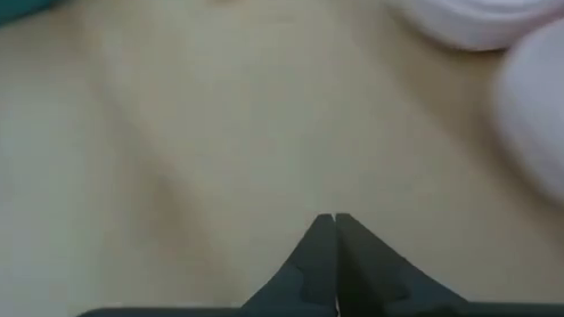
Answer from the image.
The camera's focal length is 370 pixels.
Of the spot at pixel (x=6, y=43) and the spot at pixel (x=228, y=266), the one in front from the camera's view is the spot at pixel (x=228, y=266).
The camera is separated from the spot at pixel (x=268, y=233) by 0.152 m.
From the lens, the spot at pixel (x=79, y=122) is about 0.186 m away.
The distance of the spot at pixel (x=206, y=303) from the spot at pixel (x=268, y=233) is about 0.036 m.
The distance between the camera and the spot at pixel (x=288, y=63) comes out to 0.184 m.
